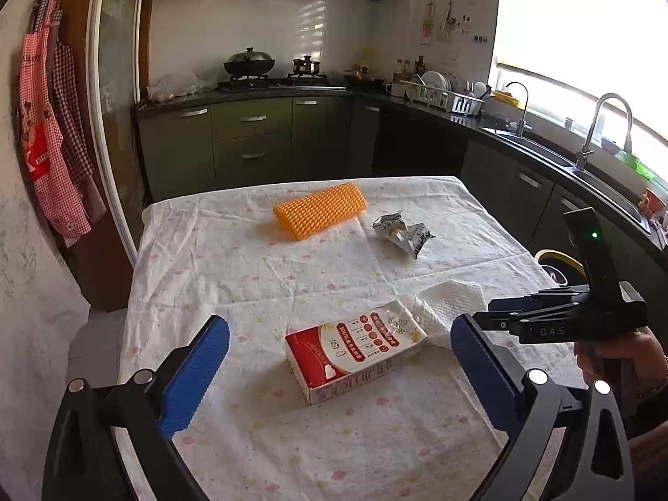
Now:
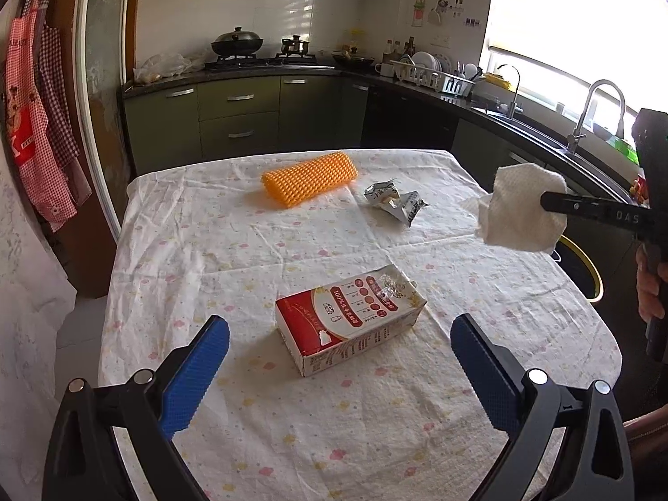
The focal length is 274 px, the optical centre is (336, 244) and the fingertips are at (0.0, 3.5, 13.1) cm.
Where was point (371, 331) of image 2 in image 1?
[374, 365]
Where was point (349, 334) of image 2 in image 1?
[352, 368]
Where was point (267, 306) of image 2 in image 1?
[278, 338]
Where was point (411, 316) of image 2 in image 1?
[412, 351]
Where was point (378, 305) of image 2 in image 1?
[381, 340]
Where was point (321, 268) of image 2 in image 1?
[329, 302]
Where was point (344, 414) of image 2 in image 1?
[346, 440]
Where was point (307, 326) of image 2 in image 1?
[314, 360]
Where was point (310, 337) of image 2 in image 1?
[316, 370]
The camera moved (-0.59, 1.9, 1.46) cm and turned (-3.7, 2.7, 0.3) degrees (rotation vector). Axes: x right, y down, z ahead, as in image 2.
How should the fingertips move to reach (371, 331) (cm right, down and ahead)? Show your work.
In image 1: (374, 365)
Lens distortion: too large to triangulate
Depth by eye ≈ 19.3 cm
Right of the camera ≈ 2.6 cm
Down from the camera ≈ 6.4 cm
From the fingertips = (right, down, depth) - fingertips = (2.6, 6.4, 19.3) - (0.0, 3.5, 13.1) = (2.6, 2.9, 6.2) cm
Would the fingertips close on that exact spot? no
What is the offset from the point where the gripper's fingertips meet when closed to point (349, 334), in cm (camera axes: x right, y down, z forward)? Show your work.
In image 1: (352, 368)
Lens distortion: too large to triangulate
Depth by eye ≈ 18.6 cm
Right of the camera ≈ 0.9 cm
Down from the camera ≈ 6.4 cm
From the fingertips = (right, down, depth) - fingertips = (0.9, 6.4, 18.6) - (0.0, 3.5, 13.1) = (0.9, 2.9, 5.5) cm
Would the fingertips close on that exact spot? no
